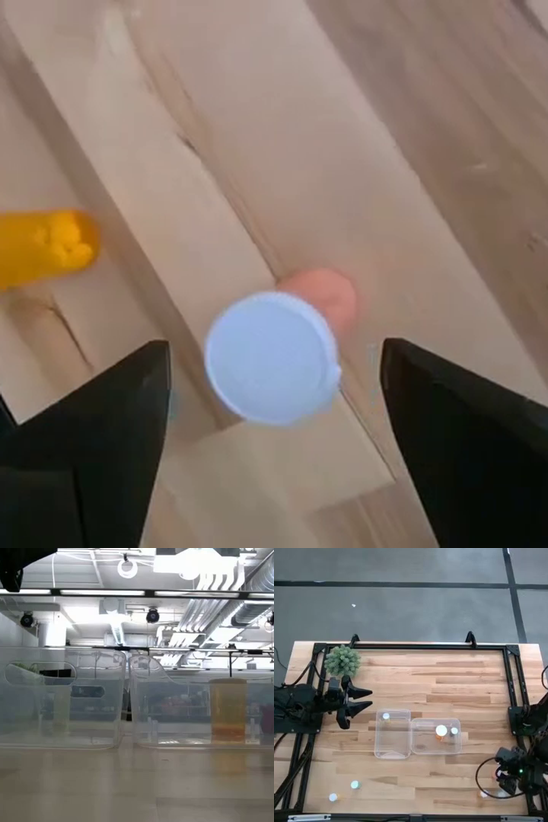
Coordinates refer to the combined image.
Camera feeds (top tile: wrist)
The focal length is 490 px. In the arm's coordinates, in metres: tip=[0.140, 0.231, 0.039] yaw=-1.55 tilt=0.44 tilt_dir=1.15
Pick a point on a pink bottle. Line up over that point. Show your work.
Pink bottle: pixel (274, 353)
Going straight down, the gripper lands at: (283, 356)
Gap right in the image ≈ 0.002 m
Gap up in the image ≈ 0.006 m
Image right, in the arm's axes = (cos(yaw), sin(yaw)) = (cos(-1.55), sin(-1.55)) = (0.021, -1.000)
Image up, in the arm's axes = (-sin(yaw), cos(yaw)) = (1.000, 0.021)
Move = gap right × image right + gap up × image up = 0.002 × (0.021, -1.000) + 0.006 × (1.000, 0.021) = (0.006, -0.002) m
Target = tip + move = (0.140, 0.231) + (0.006, -0.002) = (0.146, 0.229) m
Length of the move = √(0.006² + (-0.002)²) = 0.006 m
Lined up already (within 0.02 m)? 0.006 < 0.02, so yes
